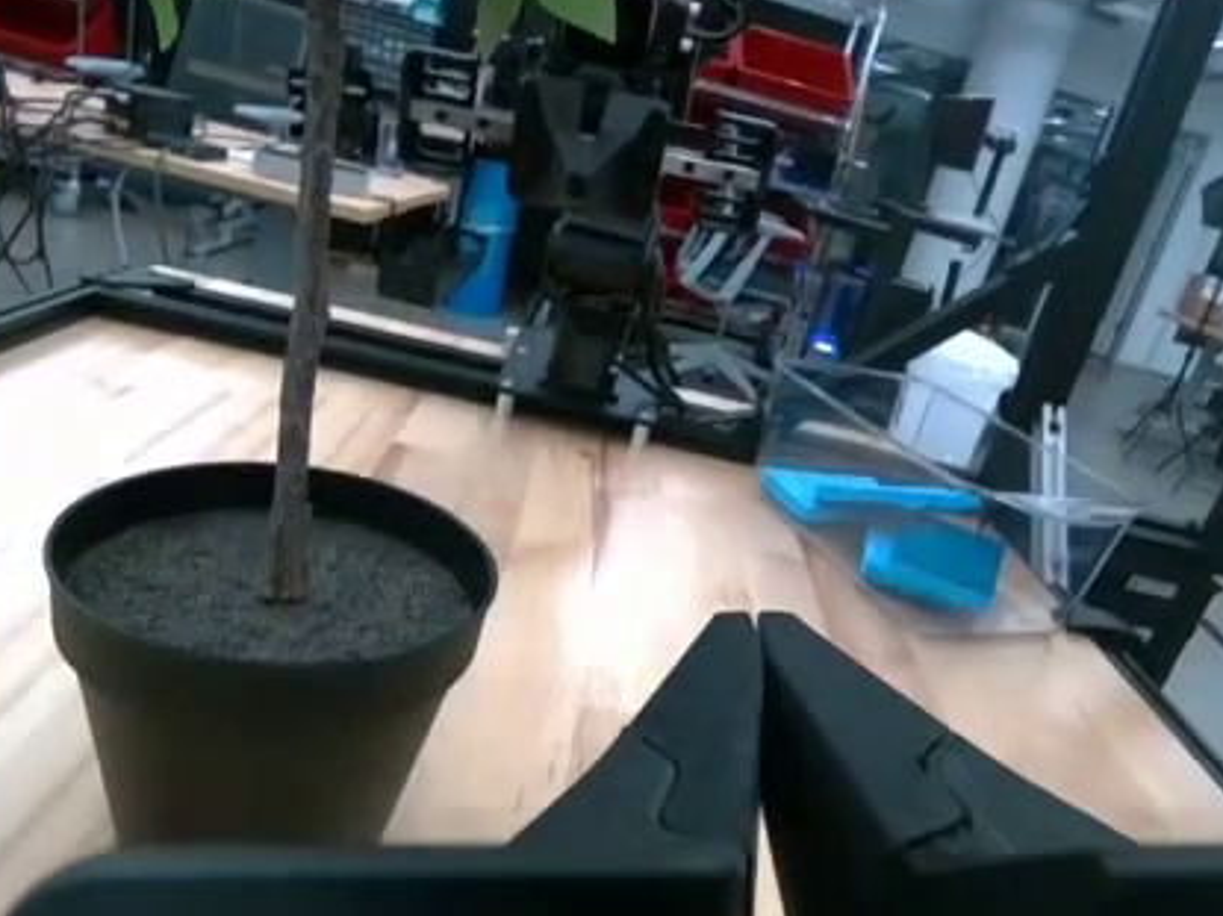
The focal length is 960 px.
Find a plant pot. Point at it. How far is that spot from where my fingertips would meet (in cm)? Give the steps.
Where the fingertips would meet: at (761, 665), depth ≈ 11.0 cm
Plant pot: at (257, 726), depth ≈ 23.1 cm
Forward = object depth - fingertip depth = 23.1 - 11.0 = 12.1 cm
Right of the fingertips ≈ -11.1 cm
Down from the fingertips ≈ 3.6 cm
Straight-line distance = √(forward² + right² + down²) = √(12.1² + (-11.1)² + 3.6²) = 16.8 cm
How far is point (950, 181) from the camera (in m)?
3.752
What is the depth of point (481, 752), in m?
0.368
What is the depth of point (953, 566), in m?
0.601
